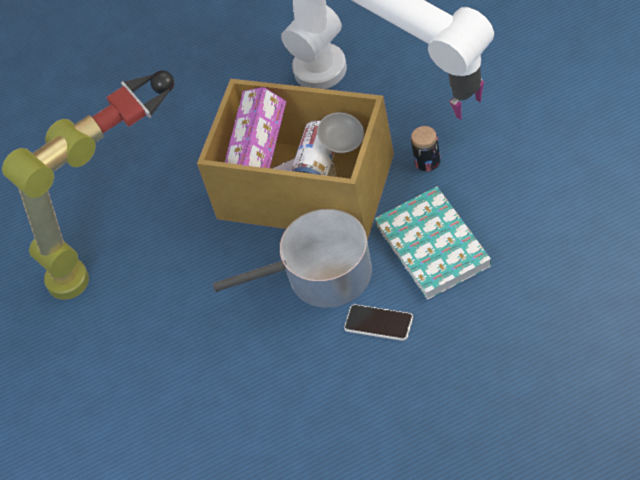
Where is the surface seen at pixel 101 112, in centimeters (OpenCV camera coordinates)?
(-49.4, -28.9, 340.1)

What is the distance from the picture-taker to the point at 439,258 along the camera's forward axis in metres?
3.442

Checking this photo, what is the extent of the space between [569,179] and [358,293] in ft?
1.892

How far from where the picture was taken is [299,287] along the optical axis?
3418 mm

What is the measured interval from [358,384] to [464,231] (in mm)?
448

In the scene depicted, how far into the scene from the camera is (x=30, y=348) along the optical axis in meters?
3.511

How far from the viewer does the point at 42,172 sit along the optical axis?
3.261 metres

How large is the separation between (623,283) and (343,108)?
2.528ft

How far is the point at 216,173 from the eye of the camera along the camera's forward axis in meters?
3.479

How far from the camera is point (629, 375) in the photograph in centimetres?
322.8

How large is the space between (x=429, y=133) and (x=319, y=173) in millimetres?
287

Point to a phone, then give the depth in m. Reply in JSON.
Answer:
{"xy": [378, 322], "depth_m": 3.394}

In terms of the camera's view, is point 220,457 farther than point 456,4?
No

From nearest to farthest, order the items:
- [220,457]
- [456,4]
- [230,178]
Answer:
1. [220,457]
2. [230,178]
3. [456,4]

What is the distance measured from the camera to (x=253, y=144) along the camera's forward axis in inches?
136.47

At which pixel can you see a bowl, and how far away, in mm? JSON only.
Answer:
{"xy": [340, 132], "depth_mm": 3533}

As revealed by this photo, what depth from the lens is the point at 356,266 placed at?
3.366m

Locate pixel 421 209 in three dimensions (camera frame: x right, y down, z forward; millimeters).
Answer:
(238, -72, 3530)

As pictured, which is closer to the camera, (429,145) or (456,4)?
(429,145)
